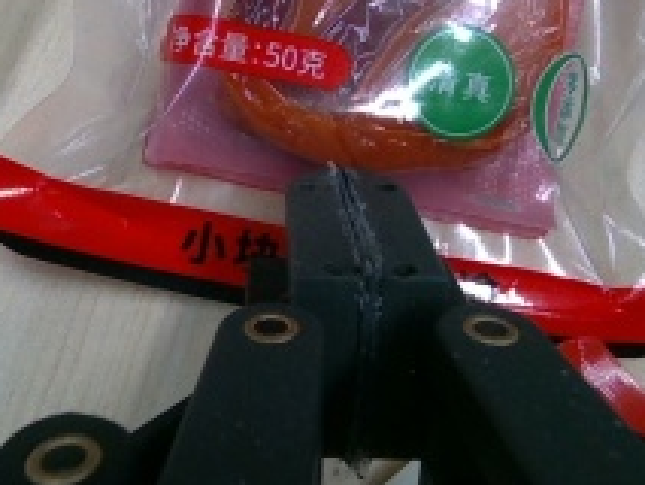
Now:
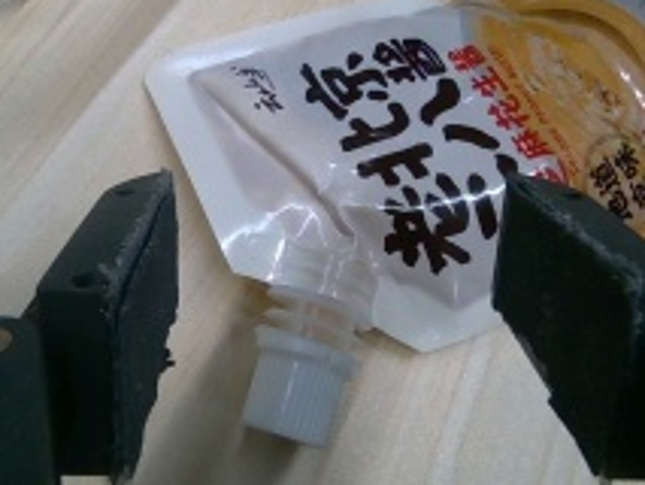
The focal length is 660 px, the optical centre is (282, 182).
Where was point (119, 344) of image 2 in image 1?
on the gripper
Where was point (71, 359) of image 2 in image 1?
on the gripper
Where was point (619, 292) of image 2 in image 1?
on the gripper
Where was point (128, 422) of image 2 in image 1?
on the gripper
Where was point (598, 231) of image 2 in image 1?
on the gripper
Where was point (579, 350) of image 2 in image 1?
on the gripper
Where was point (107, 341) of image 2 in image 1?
on the gripper
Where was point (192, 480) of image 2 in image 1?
out of view
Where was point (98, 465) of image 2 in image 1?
on the gripper
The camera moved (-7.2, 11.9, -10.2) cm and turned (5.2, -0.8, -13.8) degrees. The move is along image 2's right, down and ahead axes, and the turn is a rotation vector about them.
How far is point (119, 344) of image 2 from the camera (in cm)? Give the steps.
Same point in image 1: it moves with the camera, so can't triangulate
Depth by eye ≈ 7.2 cm
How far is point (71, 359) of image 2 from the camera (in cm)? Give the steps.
Same point in image 1: it moves with the camera, so can't triangulate
Depth by eye ≈ 7.1 cm
